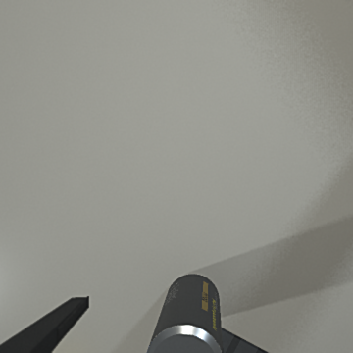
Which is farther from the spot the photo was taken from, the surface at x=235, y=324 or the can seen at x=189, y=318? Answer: I'd go with the surface at x=235, y=324.
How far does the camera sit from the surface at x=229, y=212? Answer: Around 380 mm.
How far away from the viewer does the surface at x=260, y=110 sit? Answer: Somewhere near 375 mm.
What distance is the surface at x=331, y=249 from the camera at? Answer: 371 mm.
